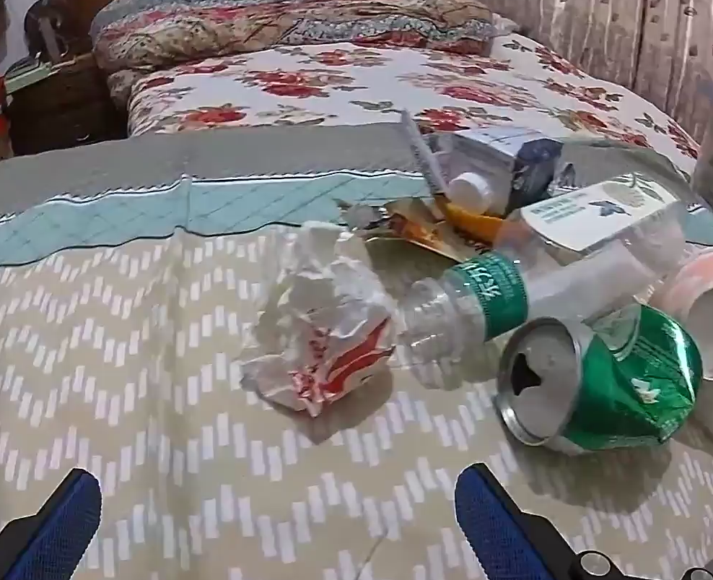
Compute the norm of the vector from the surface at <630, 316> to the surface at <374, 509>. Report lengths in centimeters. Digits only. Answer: 16.2
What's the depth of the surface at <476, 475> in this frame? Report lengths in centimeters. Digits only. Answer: 10.0
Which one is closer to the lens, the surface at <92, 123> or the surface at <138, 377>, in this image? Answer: surface at <138, 377>
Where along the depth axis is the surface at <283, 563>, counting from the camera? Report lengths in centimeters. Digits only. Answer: 13.7
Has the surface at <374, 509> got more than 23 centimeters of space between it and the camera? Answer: no
